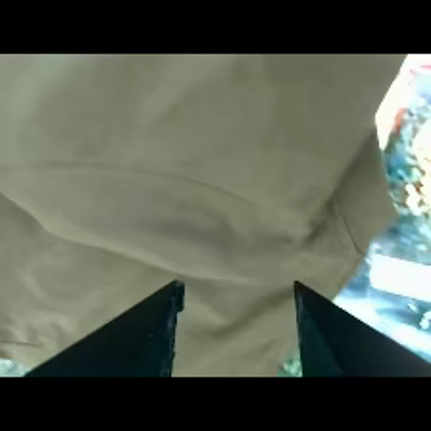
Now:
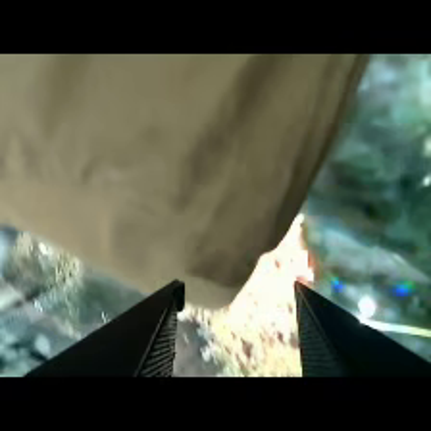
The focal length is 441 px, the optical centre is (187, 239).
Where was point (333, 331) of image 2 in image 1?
on the gripper
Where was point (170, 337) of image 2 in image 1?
on the gripper
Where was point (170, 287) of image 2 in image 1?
on the gripper
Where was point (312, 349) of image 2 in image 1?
on the gripper
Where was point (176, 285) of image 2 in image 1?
on the gripper
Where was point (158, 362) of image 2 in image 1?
on the gripper
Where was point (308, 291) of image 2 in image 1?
on the gripper
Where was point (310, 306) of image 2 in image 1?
on the gripper
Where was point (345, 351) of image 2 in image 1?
on the gripper
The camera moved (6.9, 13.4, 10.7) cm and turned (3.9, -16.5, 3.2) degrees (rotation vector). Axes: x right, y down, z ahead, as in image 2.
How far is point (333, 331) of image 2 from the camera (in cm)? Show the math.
Same point in image 1: it moves with the camera, so can't triangulate
Estimated depth ≈ 12.1 cm
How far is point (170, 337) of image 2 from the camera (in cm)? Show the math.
Same point in image 1: it moves with the camera, so can't triangulate
Estimated depth ≈ 14.9 cm
